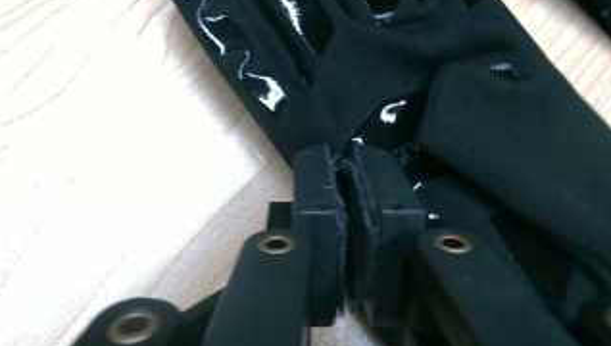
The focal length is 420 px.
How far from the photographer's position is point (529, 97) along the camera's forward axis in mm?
124

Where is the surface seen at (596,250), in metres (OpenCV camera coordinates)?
(0.075, 0.020, 0.105)

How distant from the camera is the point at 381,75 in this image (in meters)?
0.117

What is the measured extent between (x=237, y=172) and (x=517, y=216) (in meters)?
0.075

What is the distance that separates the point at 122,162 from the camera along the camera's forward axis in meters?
0.108

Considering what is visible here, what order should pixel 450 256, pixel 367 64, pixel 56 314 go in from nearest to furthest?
pixel 450 256 < pixel 56 314 < pixel 367 64

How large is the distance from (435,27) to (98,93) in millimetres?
98

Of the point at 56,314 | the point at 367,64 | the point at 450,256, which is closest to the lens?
the point at 450,256

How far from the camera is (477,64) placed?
0.127 meters

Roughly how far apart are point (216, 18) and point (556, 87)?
0.339 feet

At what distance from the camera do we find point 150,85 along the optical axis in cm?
11.7

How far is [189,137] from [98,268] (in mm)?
40

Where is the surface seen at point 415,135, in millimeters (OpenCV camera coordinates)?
(30, -10, 113)

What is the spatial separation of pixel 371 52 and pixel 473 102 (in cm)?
3.2

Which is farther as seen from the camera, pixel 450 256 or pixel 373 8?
pixel 373 8

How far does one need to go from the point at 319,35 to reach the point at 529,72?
0.220 ft

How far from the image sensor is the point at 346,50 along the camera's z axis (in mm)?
116

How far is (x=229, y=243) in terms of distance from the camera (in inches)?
4.14

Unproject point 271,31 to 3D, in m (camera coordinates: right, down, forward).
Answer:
(-0.009, -0.039, 0.116)

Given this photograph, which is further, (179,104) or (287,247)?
(179,104)

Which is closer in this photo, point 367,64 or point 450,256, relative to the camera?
point 450,256

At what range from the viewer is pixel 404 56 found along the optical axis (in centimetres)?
12.0

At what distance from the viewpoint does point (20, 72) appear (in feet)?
0.370
